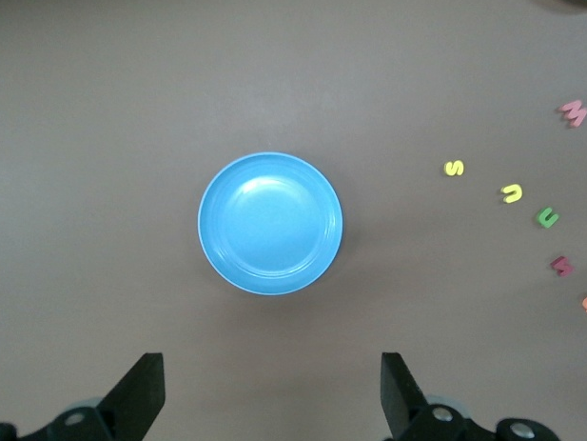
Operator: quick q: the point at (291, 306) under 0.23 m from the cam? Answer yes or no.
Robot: No
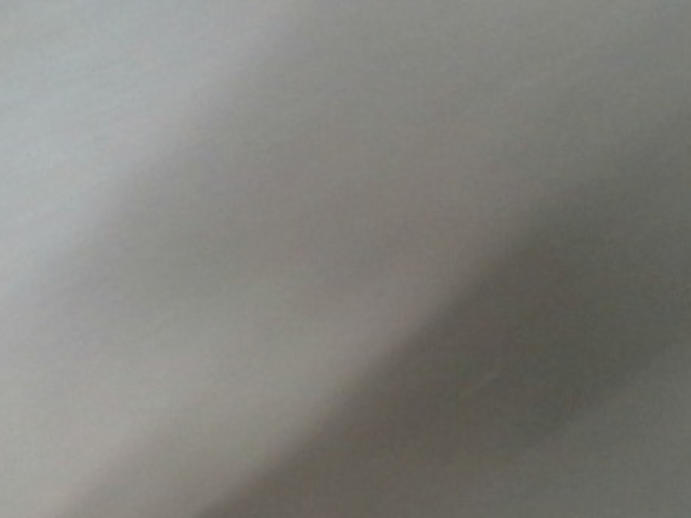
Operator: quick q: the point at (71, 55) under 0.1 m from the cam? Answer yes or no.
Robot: No
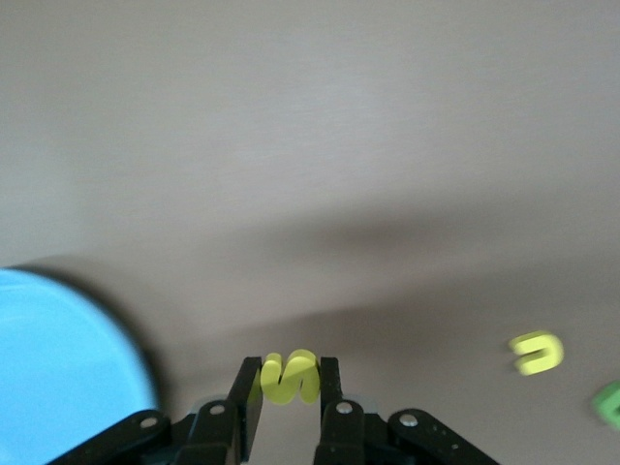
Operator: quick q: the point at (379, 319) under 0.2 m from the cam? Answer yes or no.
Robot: No
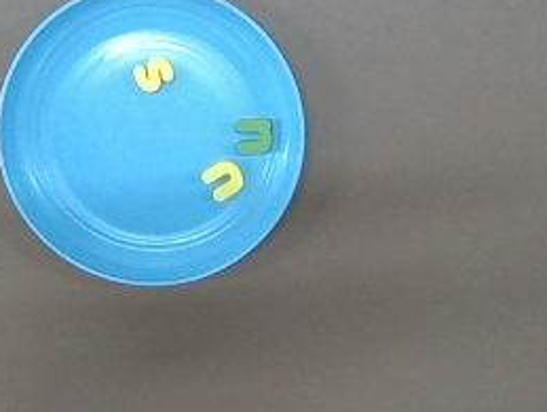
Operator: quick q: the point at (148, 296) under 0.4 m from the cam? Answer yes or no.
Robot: No
